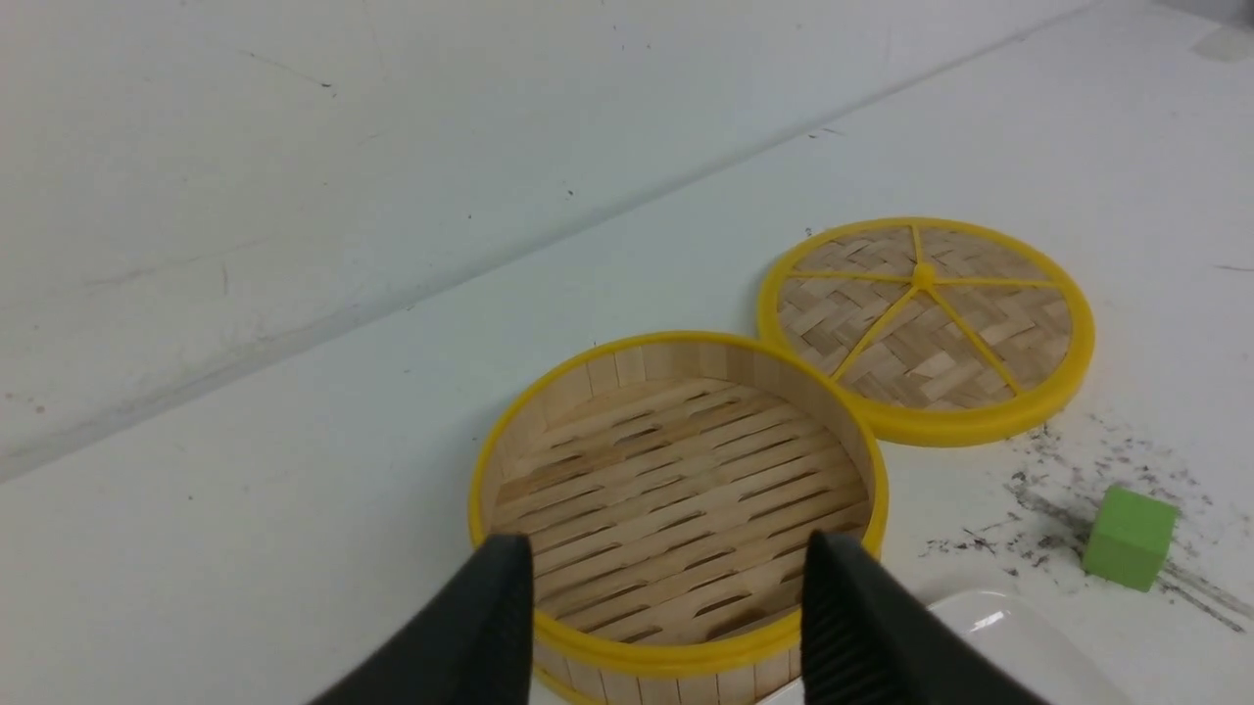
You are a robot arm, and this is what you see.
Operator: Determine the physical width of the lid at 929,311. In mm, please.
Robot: Probably around 219mm.
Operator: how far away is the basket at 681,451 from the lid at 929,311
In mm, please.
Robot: About 197mm, straight-line.
